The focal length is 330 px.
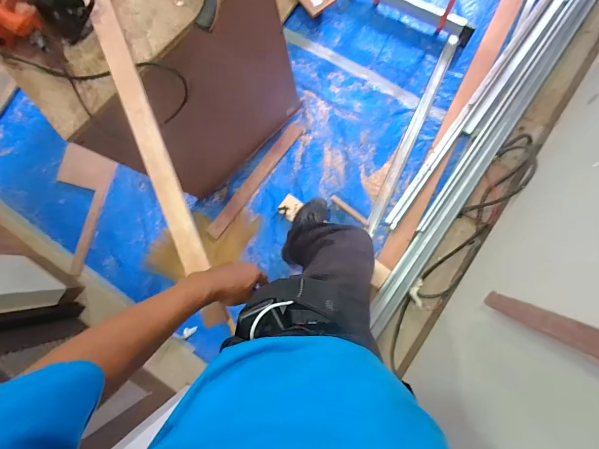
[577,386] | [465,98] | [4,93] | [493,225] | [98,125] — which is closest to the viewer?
[577,386]

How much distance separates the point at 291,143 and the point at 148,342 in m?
1.192

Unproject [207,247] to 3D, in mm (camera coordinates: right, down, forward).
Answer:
(-403, 101, 1461)

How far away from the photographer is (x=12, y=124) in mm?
1680

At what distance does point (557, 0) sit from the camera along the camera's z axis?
57.04 inches

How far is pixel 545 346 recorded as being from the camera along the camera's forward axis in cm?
54.9

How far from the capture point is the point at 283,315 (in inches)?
19.18

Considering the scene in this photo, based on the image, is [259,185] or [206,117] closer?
[206,117]

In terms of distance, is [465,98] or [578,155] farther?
[465,98]

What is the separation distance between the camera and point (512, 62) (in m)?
1.446

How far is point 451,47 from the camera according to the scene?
146.8cm

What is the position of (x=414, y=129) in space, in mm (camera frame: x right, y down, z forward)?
(501, -415, 1456)

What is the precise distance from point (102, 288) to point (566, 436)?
1688mm

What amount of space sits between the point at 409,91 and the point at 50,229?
1.763 metres

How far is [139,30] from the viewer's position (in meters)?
0.746

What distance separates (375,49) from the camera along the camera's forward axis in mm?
1520

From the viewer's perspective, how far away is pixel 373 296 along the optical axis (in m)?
1.339

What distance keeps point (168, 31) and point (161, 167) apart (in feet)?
1.065

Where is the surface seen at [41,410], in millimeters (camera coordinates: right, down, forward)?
(-171, 124, 221)

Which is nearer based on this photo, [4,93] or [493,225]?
[493,225]

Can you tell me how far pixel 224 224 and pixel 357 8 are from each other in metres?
1.167

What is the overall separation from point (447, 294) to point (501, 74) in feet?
3.219

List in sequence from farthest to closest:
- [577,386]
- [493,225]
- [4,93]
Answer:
[4,93] > [493,225] > [577,386]
